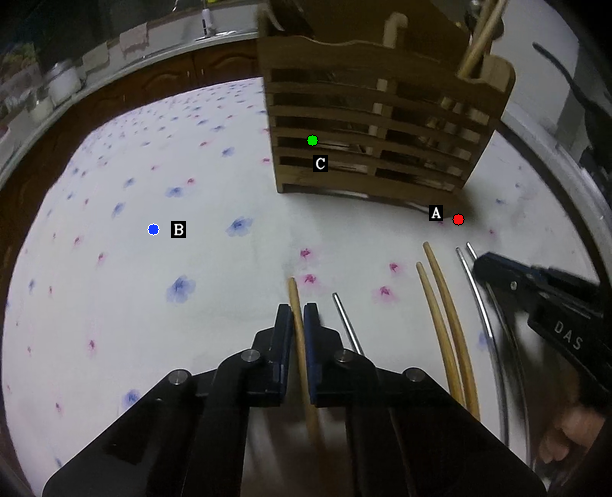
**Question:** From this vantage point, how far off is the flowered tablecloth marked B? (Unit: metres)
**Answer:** 0.161

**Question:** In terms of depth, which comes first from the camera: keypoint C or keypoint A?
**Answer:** keypoint C

